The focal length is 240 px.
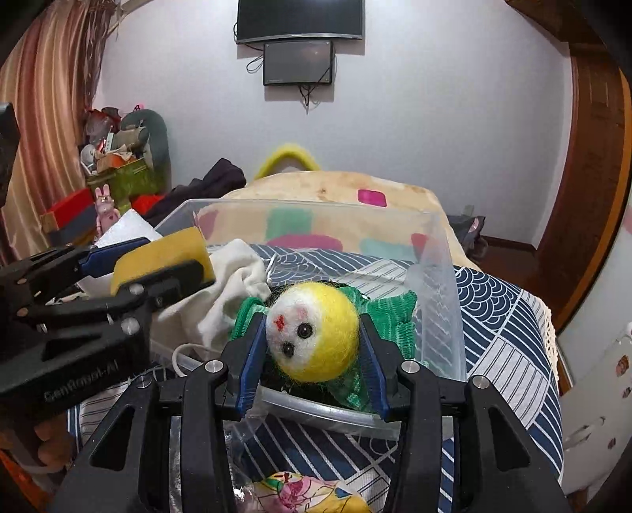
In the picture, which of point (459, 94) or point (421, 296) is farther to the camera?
point (459, 94)

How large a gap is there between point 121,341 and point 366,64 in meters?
1.561

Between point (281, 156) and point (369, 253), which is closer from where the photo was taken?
point (369, 253)

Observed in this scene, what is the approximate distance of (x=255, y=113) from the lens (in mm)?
1281

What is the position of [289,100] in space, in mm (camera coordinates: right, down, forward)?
(-119, -961, 1219)

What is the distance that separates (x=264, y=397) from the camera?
90mm

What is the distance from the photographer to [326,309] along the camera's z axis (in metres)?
0.100

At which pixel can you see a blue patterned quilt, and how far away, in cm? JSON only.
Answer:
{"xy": [498, 316], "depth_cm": 17.3}

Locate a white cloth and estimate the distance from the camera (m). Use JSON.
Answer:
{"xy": [237, 284], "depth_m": 0.153}

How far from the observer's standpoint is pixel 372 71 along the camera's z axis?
105.0 centimetres

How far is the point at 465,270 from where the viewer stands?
0.740 feet

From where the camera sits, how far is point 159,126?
1.247 metres

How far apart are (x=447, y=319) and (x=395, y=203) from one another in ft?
2.055

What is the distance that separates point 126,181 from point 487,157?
2359 millimetres

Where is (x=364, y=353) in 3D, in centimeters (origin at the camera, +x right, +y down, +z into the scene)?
(2.2, 3.7, 9.2)

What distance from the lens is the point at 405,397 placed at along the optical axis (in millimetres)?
64

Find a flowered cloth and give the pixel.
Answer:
(304, 493)

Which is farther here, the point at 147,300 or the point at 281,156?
the point at 281,156

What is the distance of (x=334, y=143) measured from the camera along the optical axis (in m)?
1.358

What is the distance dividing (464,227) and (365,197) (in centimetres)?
101.5

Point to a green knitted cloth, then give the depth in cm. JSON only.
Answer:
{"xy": [391, 316], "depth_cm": 13.8}
